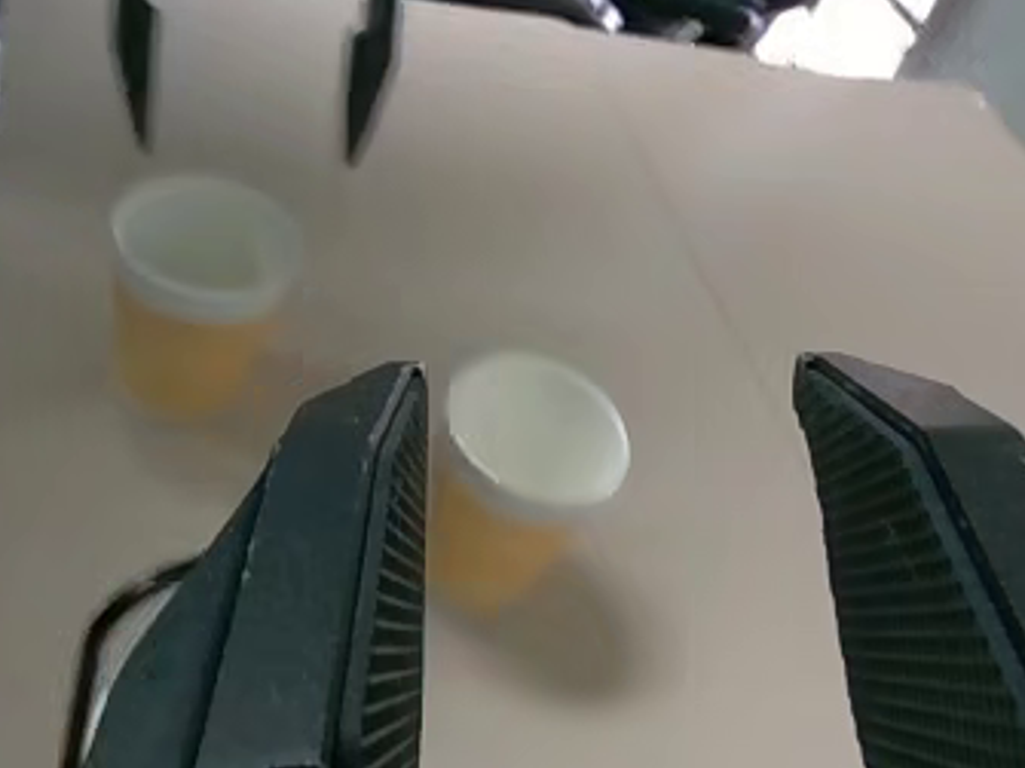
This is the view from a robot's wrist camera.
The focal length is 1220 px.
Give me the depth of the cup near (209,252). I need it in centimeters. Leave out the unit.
48.8

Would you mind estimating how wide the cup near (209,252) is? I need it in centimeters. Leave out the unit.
6.2

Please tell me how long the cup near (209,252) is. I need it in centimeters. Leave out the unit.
9.8

